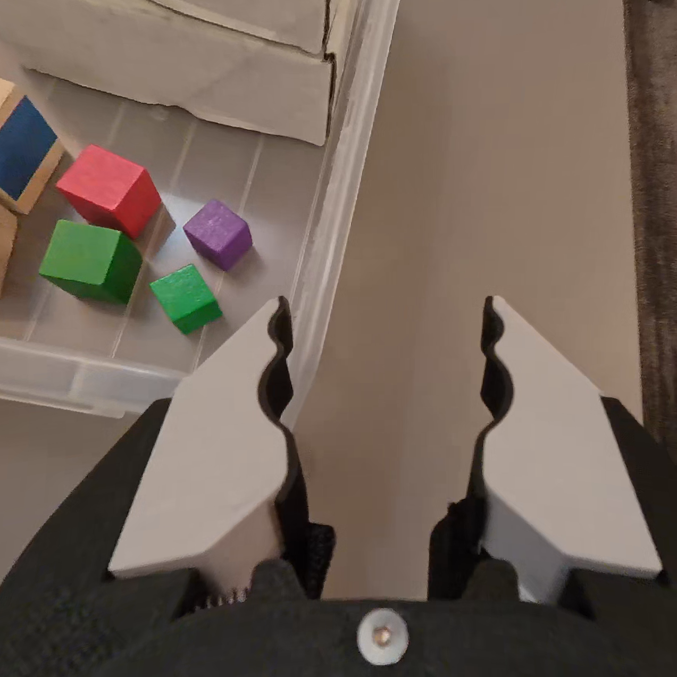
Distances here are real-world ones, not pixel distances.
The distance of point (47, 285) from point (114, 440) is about 3.0 inches.
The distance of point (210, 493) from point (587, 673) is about 2.2 inches.
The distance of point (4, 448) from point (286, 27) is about 8.1 inches.
